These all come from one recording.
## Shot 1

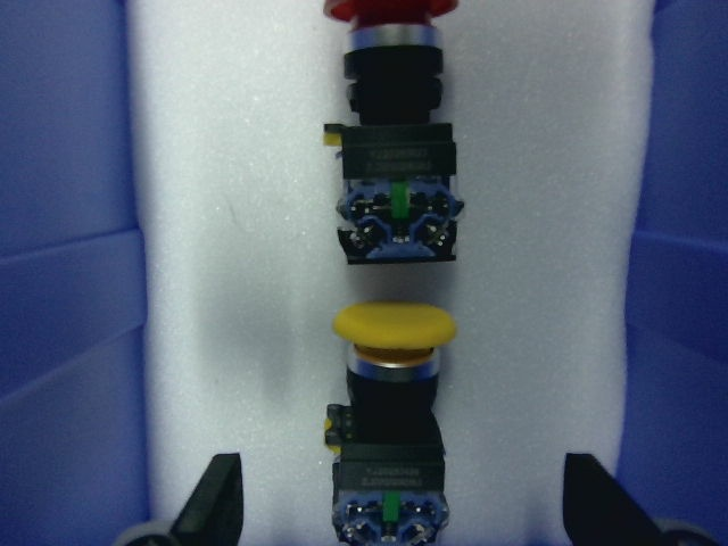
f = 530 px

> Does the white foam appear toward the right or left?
left
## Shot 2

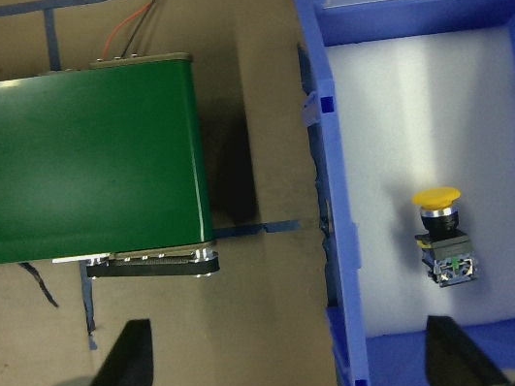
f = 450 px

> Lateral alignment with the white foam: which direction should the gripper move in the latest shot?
right
